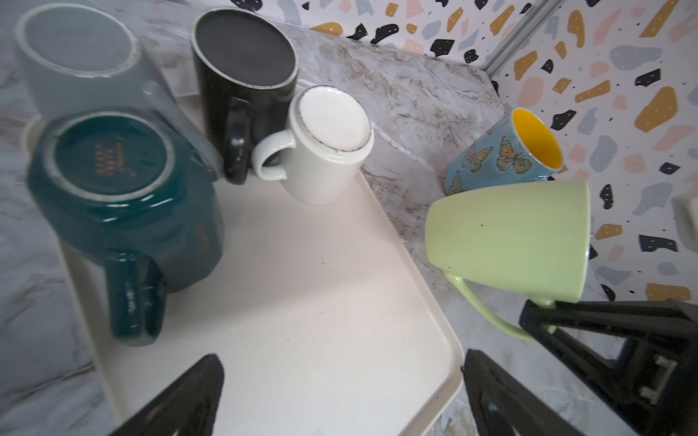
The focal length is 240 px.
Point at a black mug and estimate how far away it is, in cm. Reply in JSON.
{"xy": [245, 59], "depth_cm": 18.1}
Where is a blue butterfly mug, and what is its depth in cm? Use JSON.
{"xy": [517, 153], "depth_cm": 27.0}
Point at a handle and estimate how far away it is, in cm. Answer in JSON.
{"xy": [136, 291], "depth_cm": 13.2}
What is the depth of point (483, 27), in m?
0.501
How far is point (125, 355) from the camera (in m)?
0.172
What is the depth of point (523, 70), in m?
0.548
